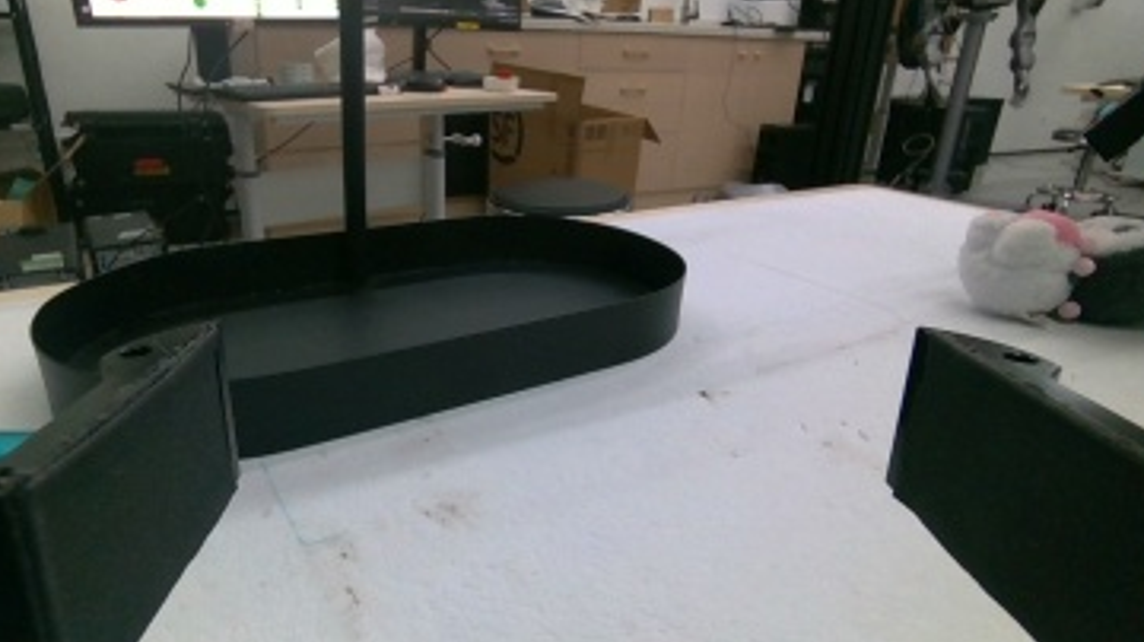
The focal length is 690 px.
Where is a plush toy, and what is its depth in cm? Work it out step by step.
Pixel: (1024, 259)
Opposite edges: (1028, 214), (1028, 319)
Size in the image = 319 - 214 = 105 px
Real size ~ 5.6 cm
Distance from the camera = focal length * real size / size in the image = 690 * 5.6 / 105 = 36.8 cm
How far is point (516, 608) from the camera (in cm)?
17.6
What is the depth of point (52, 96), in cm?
255.5
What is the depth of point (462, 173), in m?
2.771
